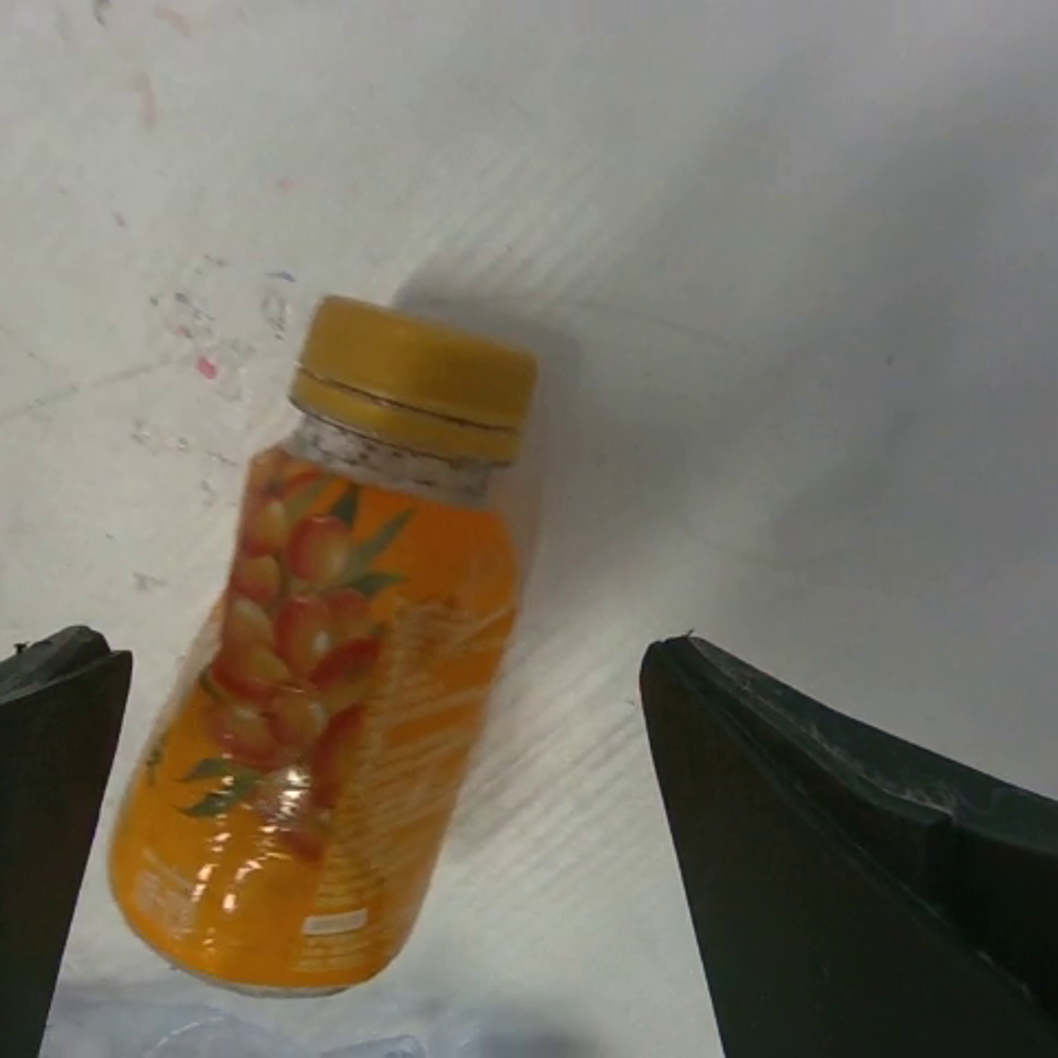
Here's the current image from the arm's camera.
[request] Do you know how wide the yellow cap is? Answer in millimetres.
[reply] 20 millimetres.
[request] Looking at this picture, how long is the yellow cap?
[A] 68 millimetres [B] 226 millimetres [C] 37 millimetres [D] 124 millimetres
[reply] [C] 37 millimetres
